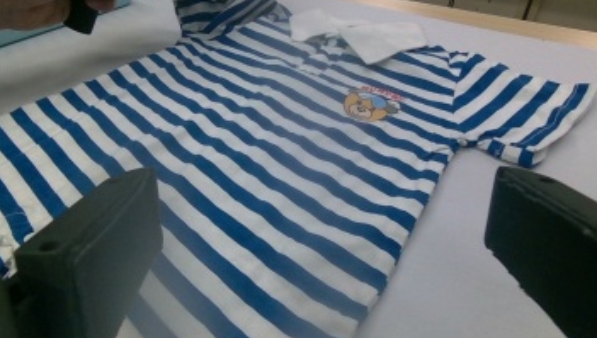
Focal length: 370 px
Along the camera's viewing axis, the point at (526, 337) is 5.7 in out.
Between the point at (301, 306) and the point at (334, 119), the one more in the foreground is the point at (301, 306).
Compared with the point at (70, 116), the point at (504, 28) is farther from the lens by 5.6 in.
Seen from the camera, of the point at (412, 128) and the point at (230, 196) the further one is the point at (412, 128).
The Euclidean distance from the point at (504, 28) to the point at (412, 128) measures 10.4 in.
